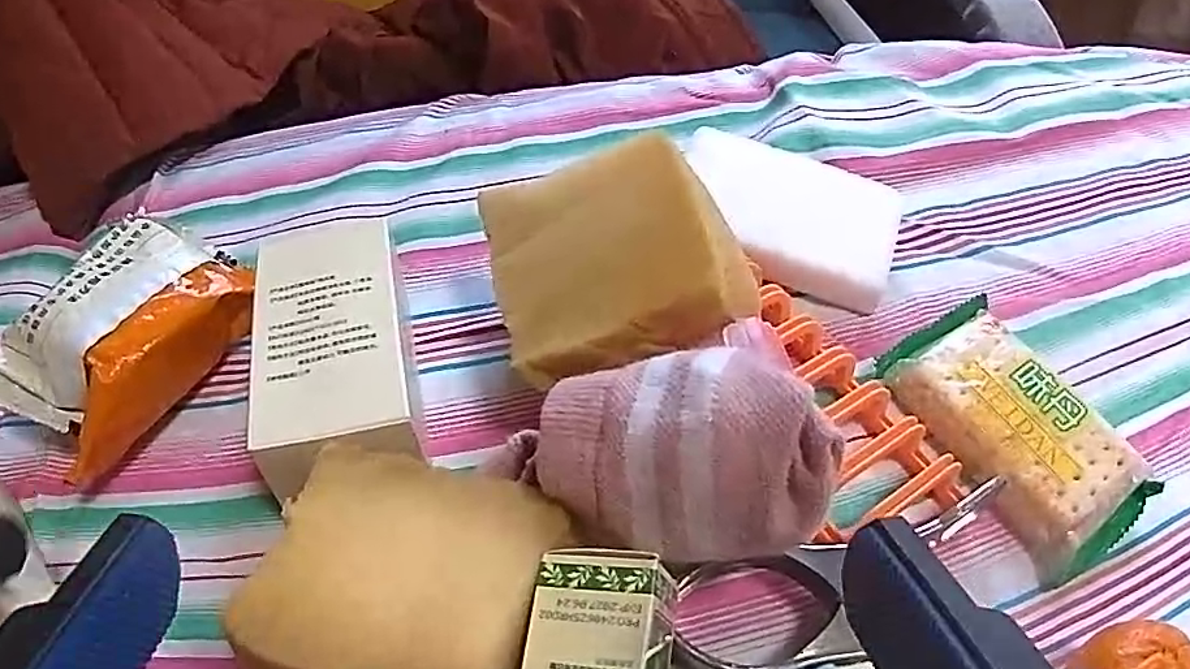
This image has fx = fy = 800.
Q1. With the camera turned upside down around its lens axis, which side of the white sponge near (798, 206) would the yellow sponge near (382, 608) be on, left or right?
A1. right

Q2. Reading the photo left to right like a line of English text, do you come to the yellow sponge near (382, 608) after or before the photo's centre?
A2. before

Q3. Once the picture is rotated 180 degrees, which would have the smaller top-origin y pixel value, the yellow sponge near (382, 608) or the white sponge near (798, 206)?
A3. the yellow sponge

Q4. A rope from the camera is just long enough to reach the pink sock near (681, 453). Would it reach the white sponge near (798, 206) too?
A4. no

